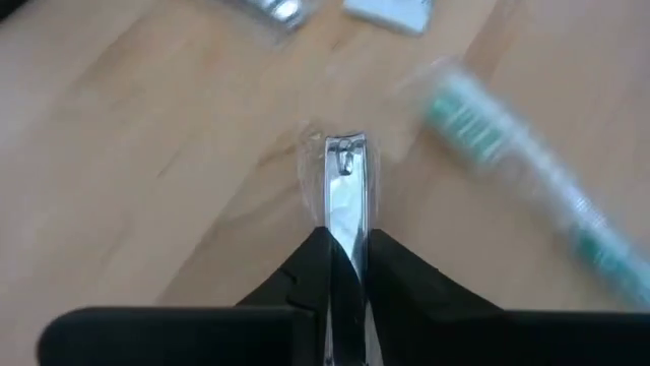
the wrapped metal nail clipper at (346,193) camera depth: 10 cm
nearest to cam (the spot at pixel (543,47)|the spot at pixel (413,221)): The spot at pixel (413,221)
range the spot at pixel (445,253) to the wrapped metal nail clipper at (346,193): 4 cm
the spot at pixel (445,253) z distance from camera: 11 cm
